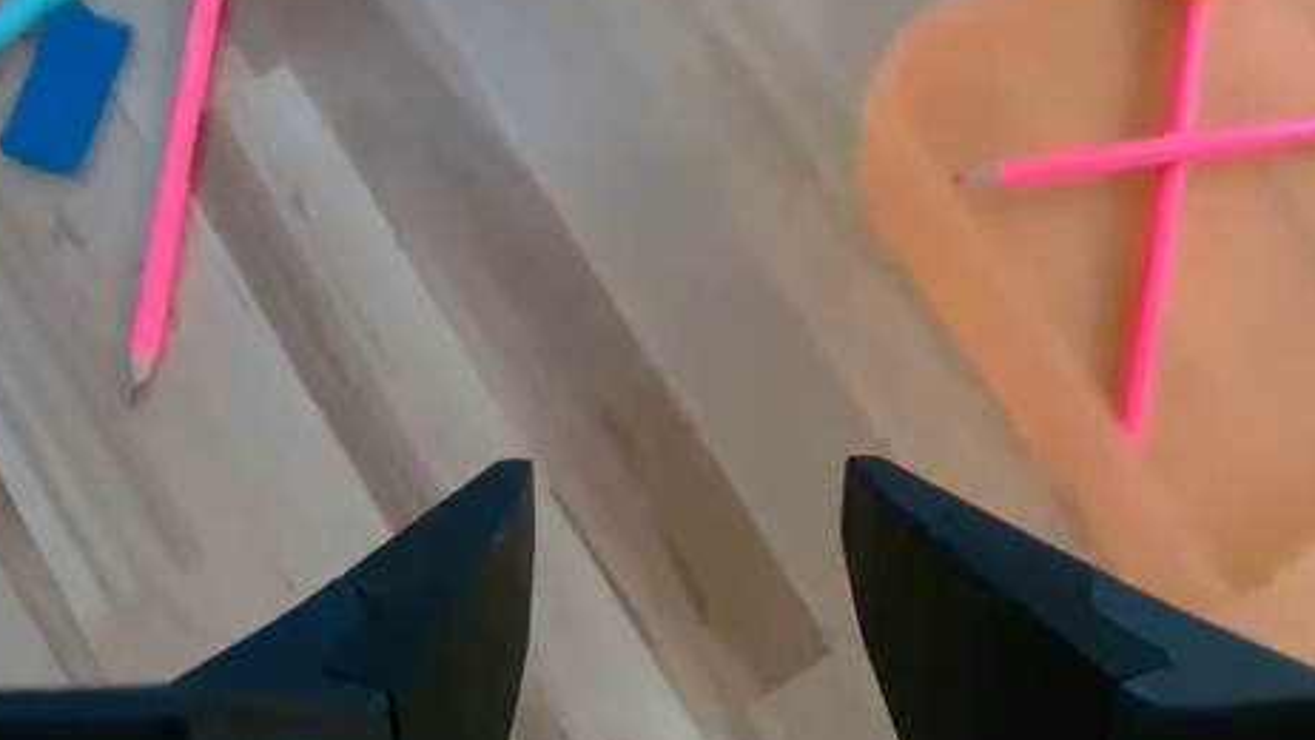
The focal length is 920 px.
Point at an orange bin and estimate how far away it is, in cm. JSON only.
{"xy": [1279, 397], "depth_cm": 26.5}
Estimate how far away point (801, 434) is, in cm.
26.5
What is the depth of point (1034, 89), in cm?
27.7
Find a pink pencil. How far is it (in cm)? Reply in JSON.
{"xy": [189, 109], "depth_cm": 27.2}
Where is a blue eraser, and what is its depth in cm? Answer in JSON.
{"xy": [64, 52], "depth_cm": 27.5}
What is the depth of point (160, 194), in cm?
27.0
